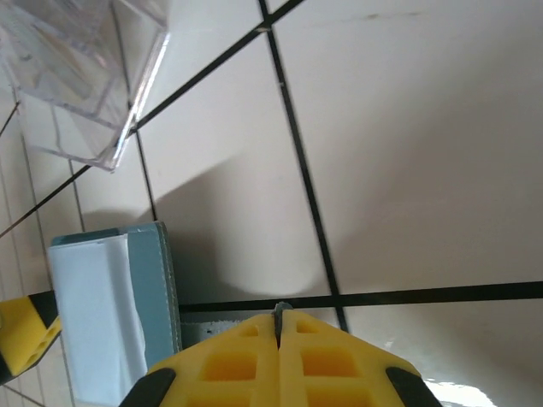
Does the spot at (92, 388) sit beyond the 0.11 metres mark from the camera? yes
In terms of distance from the camera, by what margin does the spot at (104, 293) exceed the spot at (60, 40)? ~0.034 metres
I'd like to know the distance between the spot at (114, 330) and the spot at (505, 29). ~0.204 metres
depth of the spot at (505, 29) ~0.077 metres
Please tell me the depth of the spot at (173, 142) as seen from the camera. ~0.163 metres
What's the depth to the spot at (114, 330)? ~0.180 metres
Depth reading at the spot at (475, 42)? ~0.081 metres
